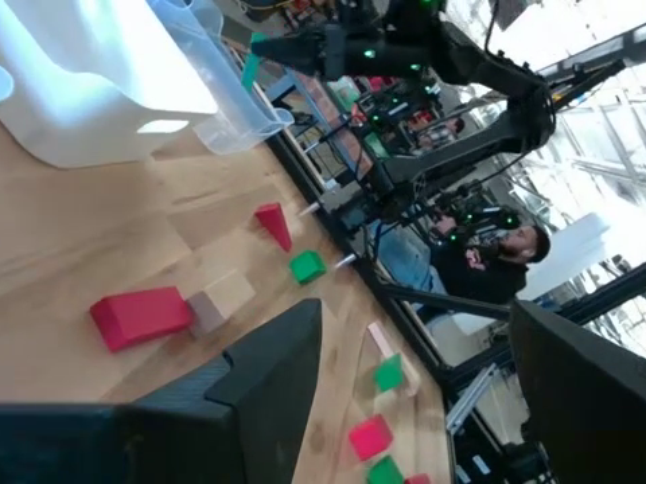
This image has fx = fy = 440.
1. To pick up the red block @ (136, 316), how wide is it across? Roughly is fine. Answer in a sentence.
It's about 3 cm across.
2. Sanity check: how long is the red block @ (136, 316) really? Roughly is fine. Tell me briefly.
Around 6 cm long.
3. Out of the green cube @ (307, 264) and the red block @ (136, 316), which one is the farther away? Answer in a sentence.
The green cube is the farther one.
